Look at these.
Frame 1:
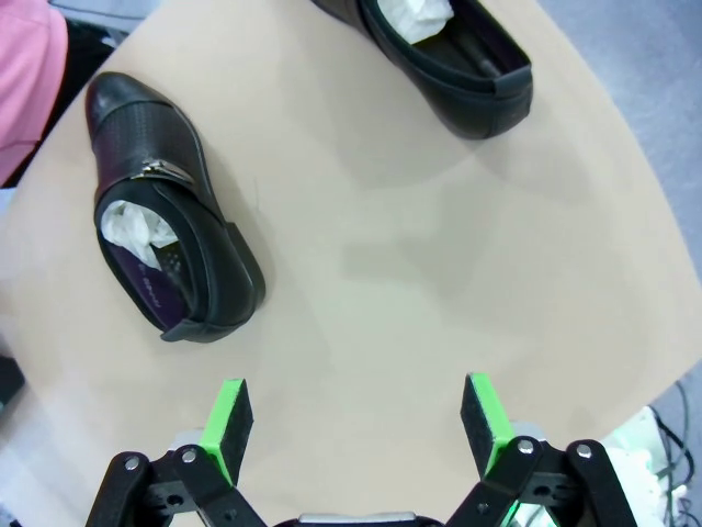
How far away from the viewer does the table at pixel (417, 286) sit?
about 30.6 cm

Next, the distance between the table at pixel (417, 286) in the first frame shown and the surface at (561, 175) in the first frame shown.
about 14.4 cm

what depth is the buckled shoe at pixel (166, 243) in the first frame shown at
about 26.5 cm

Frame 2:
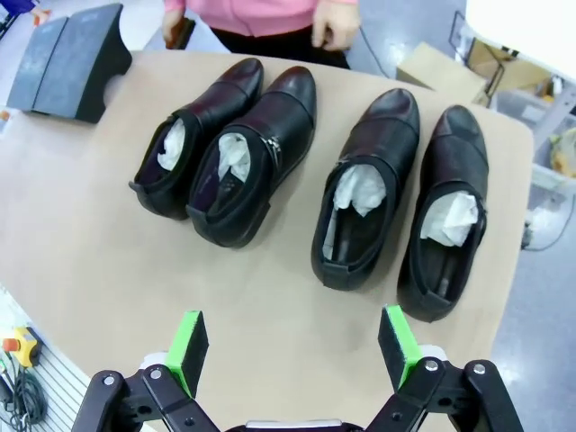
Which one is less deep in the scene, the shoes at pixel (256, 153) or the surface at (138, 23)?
the shoes at pixel (256, 153)

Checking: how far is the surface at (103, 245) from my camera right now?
about 46.3 cm

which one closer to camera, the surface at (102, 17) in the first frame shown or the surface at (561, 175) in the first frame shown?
the surface at (561, 175) in the first frame shown

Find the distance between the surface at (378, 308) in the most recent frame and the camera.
about 35.3 cm

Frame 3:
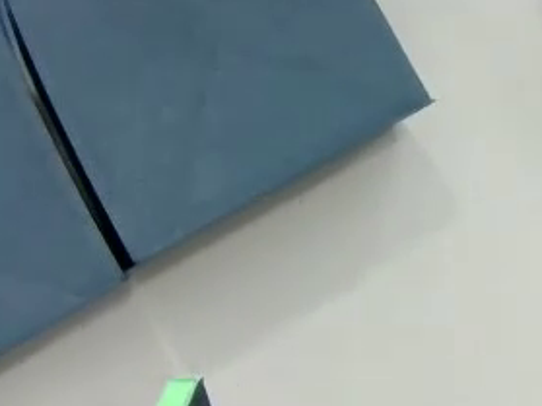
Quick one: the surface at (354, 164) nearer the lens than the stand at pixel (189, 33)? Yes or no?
no

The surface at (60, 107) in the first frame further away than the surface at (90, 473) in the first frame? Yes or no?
yes

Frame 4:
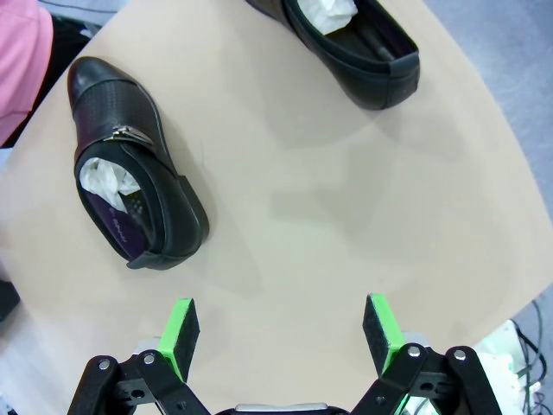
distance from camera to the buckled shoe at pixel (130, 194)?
about 26.8 cm

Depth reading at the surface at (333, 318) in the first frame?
about 32.0 cm

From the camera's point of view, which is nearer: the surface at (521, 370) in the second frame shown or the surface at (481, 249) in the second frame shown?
the surface at (481, 249) in the second frame shown

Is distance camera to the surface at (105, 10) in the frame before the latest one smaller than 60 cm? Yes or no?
yes

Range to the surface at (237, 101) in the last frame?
about 30.0 cm

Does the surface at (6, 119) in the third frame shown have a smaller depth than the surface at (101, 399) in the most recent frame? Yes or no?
no

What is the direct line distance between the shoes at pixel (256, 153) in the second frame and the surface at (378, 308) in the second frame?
about 21.9 cm

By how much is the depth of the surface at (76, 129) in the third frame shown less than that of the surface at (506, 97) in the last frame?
61.9 cm

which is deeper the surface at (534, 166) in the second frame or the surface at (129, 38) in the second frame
the surface at (129, 38) in the second frame

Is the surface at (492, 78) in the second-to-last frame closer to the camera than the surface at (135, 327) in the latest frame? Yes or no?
no

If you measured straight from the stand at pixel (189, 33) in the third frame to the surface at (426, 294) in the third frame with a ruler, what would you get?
about 22.9 cm

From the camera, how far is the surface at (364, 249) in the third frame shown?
about 47.0 cm

